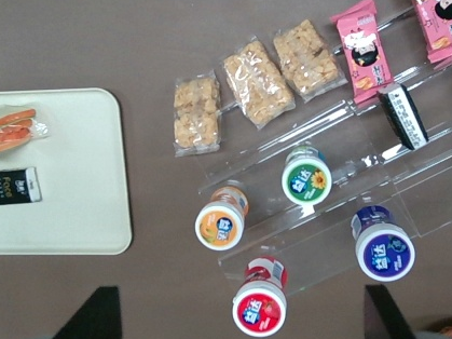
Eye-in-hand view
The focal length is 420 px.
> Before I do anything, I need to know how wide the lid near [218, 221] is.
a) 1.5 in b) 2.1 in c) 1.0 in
b)
